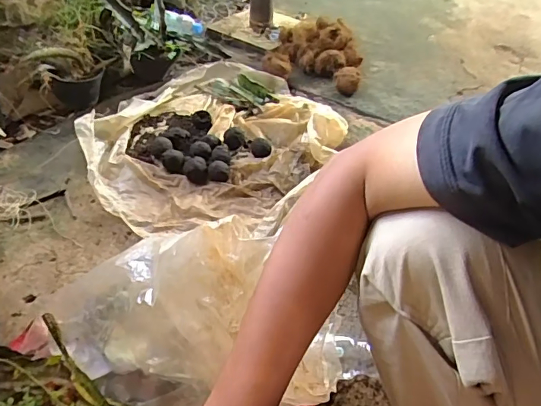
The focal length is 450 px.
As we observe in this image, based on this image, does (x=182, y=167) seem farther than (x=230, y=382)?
Yes

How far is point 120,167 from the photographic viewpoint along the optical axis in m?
1.046

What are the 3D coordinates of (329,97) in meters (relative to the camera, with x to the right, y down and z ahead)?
(0.179, -0.319, 1.369)

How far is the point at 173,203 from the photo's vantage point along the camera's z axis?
3.217 ft

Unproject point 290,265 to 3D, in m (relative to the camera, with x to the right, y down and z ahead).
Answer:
(0.015, 0.047, 0.342)

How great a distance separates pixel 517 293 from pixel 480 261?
0.118 ft

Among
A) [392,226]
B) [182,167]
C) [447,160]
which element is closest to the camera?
[447,160]

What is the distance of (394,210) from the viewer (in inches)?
12.96

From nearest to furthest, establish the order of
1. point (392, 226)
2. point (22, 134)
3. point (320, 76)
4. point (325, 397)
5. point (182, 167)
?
point (392, 226) < point (325, 397) < point (182, 167) < point (22, 134) < point (320, 76)

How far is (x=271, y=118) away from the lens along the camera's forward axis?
1208 millimetres

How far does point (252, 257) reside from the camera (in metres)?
0.524

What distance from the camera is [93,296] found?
70.8cm

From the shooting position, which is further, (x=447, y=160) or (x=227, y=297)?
(x=227, y=297)

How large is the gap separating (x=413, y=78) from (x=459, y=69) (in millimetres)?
201

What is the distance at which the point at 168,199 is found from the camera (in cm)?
98.8

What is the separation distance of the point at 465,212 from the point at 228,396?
20.7 cm

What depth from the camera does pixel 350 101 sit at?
4.392 feet

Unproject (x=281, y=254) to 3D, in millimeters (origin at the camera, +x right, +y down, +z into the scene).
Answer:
(8, 40, 355)

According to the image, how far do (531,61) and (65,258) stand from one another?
65.03 inches

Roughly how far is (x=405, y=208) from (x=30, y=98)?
3.935 ft

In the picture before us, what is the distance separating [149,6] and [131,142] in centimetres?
52.5

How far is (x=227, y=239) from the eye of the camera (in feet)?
1.662

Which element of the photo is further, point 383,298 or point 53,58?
point 53,58
